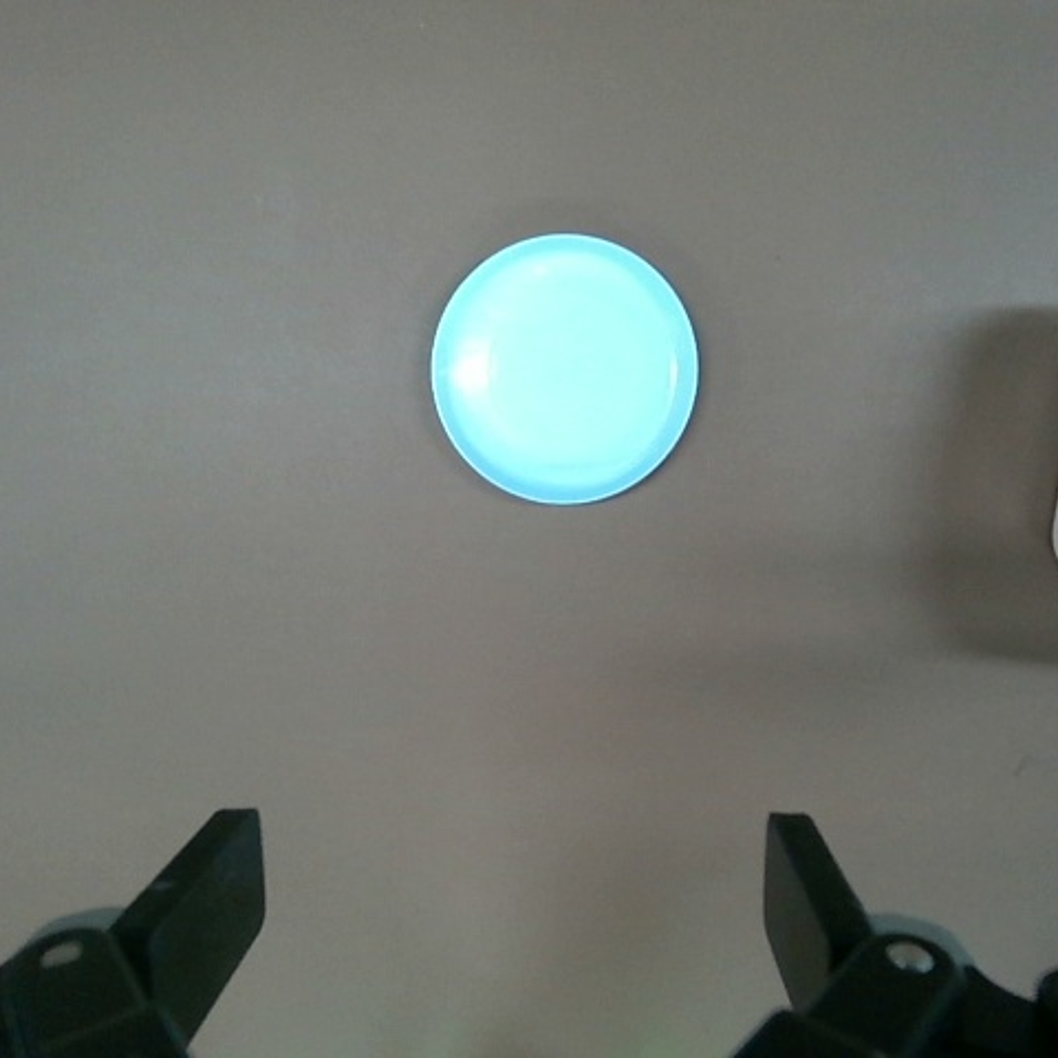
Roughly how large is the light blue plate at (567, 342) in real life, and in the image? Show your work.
Physical size ≈ 18.5 cm
Edge pixels: (565, 234), (565, 503)
Size in the image = 503 − 234 = 269 px
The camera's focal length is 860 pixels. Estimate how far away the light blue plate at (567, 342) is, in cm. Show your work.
Distance = focal length × physical size / size in the image = 860 × 18.5 / 269 = 59.1 cm
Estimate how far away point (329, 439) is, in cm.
61.9
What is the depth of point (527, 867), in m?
0.659
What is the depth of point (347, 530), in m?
0.627
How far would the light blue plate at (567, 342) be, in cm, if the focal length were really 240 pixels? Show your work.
Distance = focal length × physical size / size in the image = 240 × 18.5 / 269 = 16.5 cm
